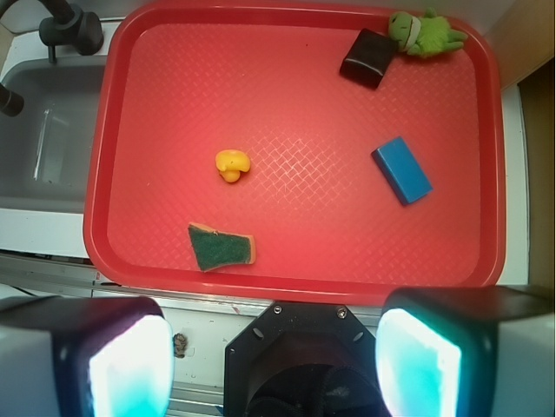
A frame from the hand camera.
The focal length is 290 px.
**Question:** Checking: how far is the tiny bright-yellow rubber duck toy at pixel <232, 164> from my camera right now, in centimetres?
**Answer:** 25.9 cm or so.

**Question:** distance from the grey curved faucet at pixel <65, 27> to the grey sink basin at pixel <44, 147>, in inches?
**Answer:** It comes to 4.9 in.

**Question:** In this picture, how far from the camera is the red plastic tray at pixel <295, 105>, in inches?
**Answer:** 11.2 in, roughly.

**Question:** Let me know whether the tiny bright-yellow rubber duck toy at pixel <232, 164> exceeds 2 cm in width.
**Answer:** yes

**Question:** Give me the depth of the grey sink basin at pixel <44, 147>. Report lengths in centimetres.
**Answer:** Estimated at 29.2 cm.

